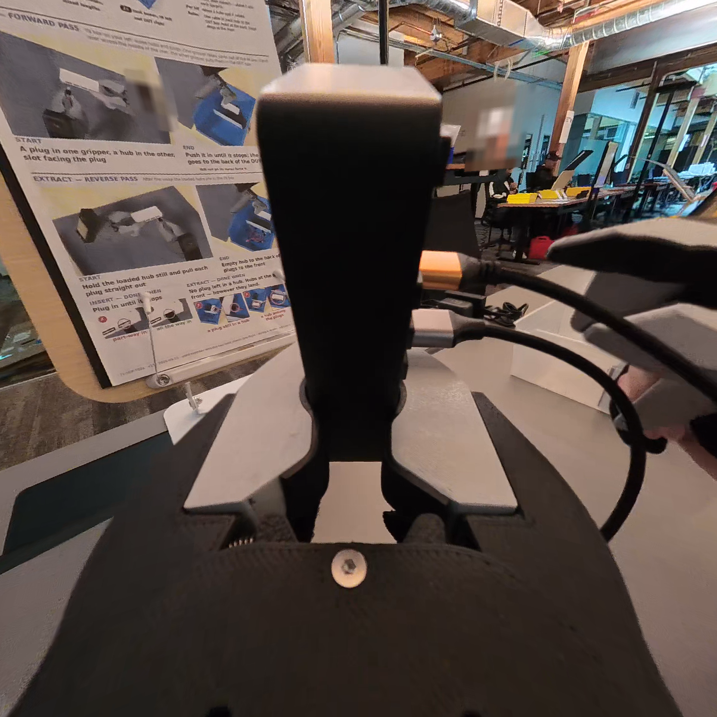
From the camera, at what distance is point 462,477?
0.068m

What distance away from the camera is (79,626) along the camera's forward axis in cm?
4.7

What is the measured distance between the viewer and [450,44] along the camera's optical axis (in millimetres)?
4612

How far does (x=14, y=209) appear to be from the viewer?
26.5 cm

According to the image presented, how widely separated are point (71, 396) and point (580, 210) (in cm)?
566.5

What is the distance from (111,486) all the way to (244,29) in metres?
0.563

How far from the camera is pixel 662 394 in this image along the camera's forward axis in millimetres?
106

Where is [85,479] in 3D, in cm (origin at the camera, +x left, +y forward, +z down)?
(34.6, 38.1, 15.4)

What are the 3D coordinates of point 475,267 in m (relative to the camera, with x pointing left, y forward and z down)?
(-0.036, 0.092, -0.028)

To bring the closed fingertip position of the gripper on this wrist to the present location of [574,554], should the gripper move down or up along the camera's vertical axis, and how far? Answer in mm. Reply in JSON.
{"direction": "down", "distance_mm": 45}

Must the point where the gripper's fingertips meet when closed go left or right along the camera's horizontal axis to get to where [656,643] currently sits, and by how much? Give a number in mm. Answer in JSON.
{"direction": "right", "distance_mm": 224}

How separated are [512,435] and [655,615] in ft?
1.032

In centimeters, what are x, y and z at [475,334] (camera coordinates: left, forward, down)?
(-4.0, 10.3, -0.8)

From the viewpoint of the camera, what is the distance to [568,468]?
0.366m

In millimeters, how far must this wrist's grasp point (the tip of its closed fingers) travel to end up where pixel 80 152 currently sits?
347

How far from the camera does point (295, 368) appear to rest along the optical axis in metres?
0.104

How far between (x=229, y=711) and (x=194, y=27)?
0.513 metres

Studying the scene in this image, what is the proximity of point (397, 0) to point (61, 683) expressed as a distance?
4.919 meters

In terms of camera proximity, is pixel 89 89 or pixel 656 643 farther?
pixel 89 89

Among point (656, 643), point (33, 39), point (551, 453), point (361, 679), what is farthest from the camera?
point (551, 453)

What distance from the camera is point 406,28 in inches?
164.67

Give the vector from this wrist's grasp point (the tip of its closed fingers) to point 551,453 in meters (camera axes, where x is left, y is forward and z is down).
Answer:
(-0.247, 0.242, 0.132)

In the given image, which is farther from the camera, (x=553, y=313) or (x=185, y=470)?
(x=553, y=313)

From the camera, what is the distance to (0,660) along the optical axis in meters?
0.233

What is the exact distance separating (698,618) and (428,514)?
1.164ft

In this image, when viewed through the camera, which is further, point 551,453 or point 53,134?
point 551,453

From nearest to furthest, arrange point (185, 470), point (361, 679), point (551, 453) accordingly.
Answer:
point (361, 679), point (185, 470), point (551, 453)
